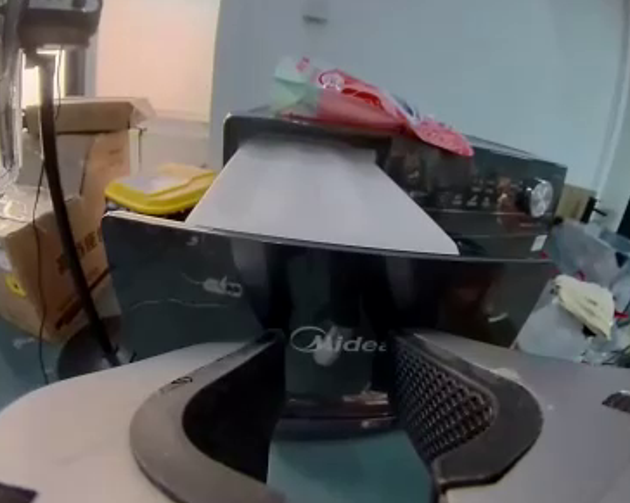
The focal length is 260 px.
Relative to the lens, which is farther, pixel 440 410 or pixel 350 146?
pixel 350 146

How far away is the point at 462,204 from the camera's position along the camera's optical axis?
13.49 inches

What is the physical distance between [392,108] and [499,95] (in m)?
1.117

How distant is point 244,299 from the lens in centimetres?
10.4

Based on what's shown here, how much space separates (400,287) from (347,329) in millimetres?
28

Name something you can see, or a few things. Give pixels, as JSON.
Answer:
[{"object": "standing fan", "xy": [32, 19]}]

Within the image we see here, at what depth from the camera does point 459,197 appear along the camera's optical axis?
0.336 meters

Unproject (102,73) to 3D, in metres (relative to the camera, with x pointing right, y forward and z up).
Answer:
(-1.197, 1.011, 0.917)

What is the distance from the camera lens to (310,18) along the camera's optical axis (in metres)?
0.734

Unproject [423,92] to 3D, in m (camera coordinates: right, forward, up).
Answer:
(0.450, 0.901, 0.650)

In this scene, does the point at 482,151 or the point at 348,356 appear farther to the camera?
the point at 482,151

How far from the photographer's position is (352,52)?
81.2 cm

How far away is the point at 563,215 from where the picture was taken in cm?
125.6

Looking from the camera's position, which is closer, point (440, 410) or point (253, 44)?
point (440, 410)

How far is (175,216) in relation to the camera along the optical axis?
0.760 metres

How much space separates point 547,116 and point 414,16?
0.907m

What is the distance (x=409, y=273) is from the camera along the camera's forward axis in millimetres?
99

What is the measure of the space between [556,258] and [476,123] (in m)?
1.017
